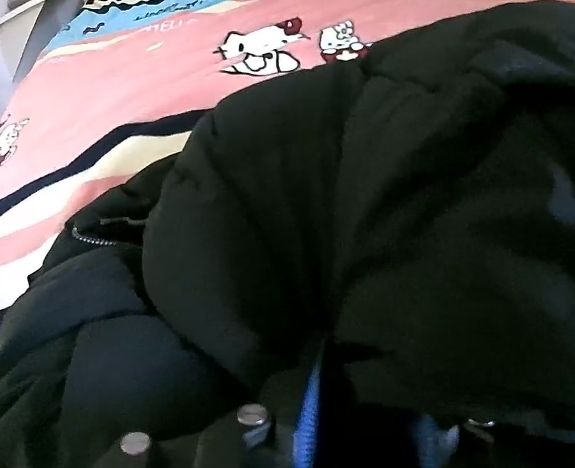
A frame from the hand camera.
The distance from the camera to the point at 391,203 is 3 in.
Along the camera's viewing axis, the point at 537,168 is 2 in out.
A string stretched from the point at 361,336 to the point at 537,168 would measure 2 in.
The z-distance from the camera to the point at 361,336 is 3 in.
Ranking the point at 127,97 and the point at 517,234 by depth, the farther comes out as the point at 127,97.
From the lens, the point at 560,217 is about 2 in away.
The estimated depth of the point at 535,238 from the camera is 2 in.
